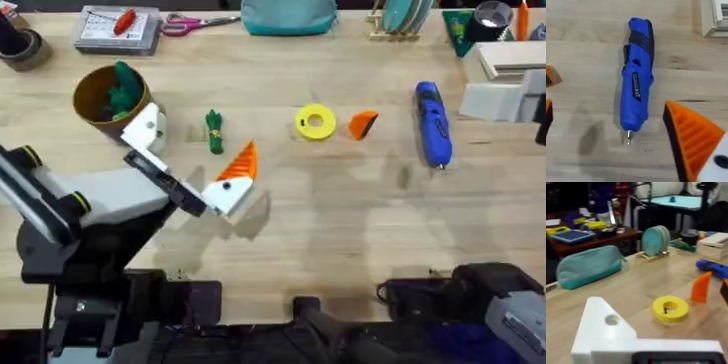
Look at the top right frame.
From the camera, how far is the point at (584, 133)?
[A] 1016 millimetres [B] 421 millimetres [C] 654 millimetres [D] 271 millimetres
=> [B] 421 millimetres
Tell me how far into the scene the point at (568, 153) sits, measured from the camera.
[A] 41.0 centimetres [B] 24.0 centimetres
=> [A] 41.0 centimetres
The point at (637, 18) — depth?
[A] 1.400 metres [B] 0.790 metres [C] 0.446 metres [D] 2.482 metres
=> [C] 0.446 metres
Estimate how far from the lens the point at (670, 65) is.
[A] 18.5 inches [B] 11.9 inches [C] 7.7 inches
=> [A] 18.5 inches
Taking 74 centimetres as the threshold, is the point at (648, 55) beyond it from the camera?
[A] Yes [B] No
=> [B] No
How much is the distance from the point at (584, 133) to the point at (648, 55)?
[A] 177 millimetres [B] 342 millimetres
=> [A] 177 millimetres
